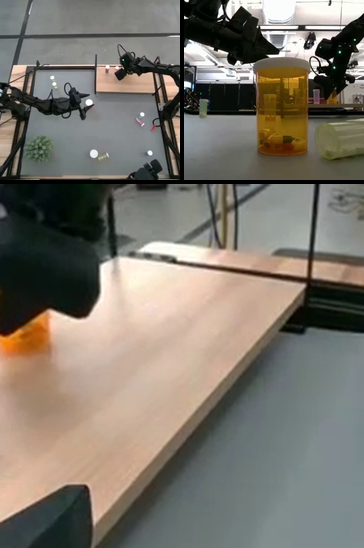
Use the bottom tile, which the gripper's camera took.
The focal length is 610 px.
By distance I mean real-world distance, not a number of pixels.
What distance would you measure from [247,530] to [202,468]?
0.199 ft

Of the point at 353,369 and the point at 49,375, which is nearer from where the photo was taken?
the point at 49,375

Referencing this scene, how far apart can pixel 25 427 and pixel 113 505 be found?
88 millimetres

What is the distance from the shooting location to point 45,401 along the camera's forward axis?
37.1cm

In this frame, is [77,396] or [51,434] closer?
[51,434]

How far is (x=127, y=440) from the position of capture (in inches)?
13.08

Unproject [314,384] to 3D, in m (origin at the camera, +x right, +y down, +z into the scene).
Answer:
(0.102, 0.015, 0.460)

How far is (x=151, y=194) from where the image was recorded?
408.2 centimetres

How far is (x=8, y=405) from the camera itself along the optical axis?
0.370 metres

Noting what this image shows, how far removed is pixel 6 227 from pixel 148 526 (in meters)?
0.178

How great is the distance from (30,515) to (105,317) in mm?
392

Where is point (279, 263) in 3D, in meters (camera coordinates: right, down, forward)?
(0.105, -0.110, 0.656)

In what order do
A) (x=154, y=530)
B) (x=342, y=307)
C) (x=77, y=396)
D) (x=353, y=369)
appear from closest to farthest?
(x=154, y=530), (x=77, y=396), (x=353, y=369), (x=342, y=307)

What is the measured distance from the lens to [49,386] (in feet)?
1.269

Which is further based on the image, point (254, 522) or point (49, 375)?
point (49, 375)

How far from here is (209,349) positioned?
1.392 ft

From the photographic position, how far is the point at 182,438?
0.343m

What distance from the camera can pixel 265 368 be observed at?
1.594 ft

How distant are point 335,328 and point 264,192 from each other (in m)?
3.547

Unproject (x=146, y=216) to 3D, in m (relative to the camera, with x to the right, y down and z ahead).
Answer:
(-0.208, -0.889, 3.705)

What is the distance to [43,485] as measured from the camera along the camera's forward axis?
0.992ft

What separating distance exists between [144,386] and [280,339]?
0.609 feet

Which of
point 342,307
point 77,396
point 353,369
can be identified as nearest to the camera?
point 77,396
